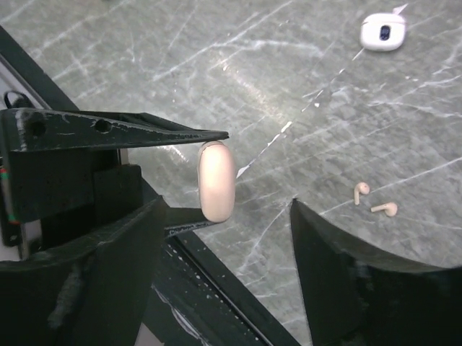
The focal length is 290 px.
the charging case at (x=382, y=29) left/right from fingers - Right: 18.9cm
gripper approach offset of the charging case at (x=382, y=29) - 28.7cm
